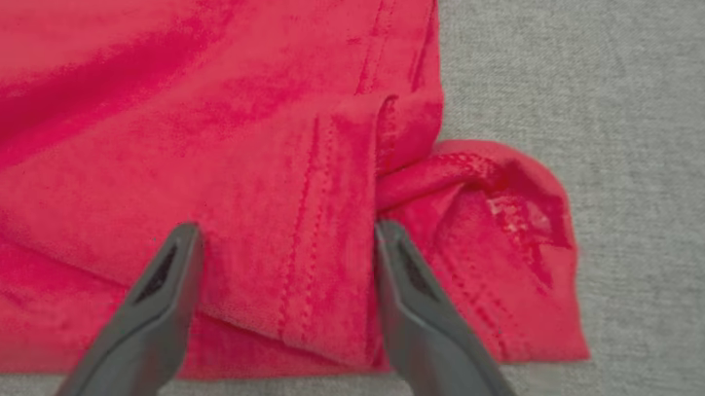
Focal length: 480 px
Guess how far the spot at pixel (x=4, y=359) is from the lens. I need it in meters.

The distance between the lens and the spot at pixel (x=4, y=359) is 0.107 m.

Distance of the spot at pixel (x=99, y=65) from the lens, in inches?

From where the picture was taken, the spot at pixel (x=99, y=65) is about 5.5 in away.

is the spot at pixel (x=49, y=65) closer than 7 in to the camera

Yes

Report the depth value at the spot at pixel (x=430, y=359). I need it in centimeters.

In camera coordinates, the spot at pixel (x=430, y=359) has a depth of 7.9 cm.

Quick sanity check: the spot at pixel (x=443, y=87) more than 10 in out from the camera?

No

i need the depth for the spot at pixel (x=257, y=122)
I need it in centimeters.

Seen from the camera, the spot at pixel (x=257, y=122) lies at a depth of 13.4 cm.

